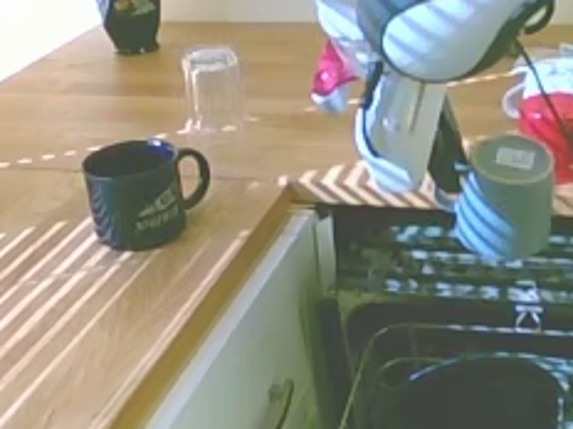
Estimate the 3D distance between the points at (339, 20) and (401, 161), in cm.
11.9
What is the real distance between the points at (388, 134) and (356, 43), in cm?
7.4
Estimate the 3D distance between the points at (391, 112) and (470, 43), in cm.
15.0
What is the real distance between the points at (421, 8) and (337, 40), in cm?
16.7
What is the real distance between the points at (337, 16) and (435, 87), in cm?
13.6
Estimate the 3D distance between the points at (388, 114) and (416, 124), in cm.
4.8
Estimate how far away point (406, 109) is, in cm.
78.6
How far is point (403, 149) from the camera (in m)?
0.769
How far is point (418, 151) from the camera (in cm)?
79.5
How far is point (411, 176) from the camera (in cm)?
78.0
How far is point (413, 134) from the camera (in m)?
0.789
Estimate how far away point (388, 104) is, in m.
0.758
